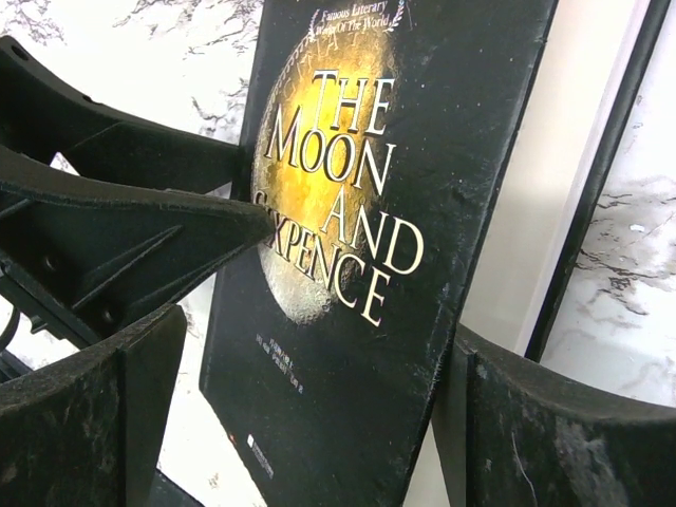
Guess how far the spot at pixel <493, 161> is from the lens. around 10.2 centimeters
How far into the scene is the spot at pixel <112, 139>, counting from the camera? around 20.7 centimeters
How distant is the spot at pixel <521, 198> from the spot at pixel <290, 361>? around 10.1 centimeters
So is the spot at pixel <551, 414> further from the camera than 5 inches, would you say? no
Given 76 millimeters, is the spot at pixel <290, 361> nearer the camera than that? no
